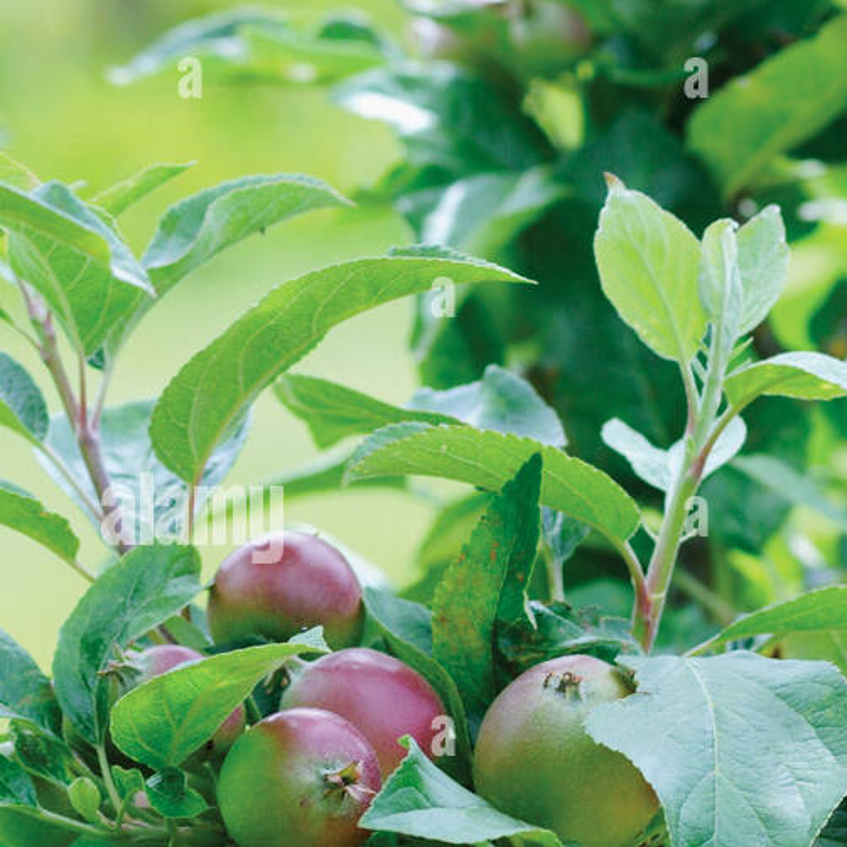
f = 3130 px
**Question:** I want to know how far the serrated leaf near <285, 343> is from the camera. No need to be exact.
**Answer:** It's roughly 702 mm from the lens.

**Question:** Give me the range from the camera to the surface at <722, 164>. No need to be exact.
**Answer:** 901 mm from the camera.

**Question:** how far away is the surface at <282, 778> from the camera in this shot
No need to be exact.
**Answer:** Maybe 648 mm.

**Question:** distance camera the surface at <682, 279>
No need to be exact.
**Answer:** It's 679 mm away.

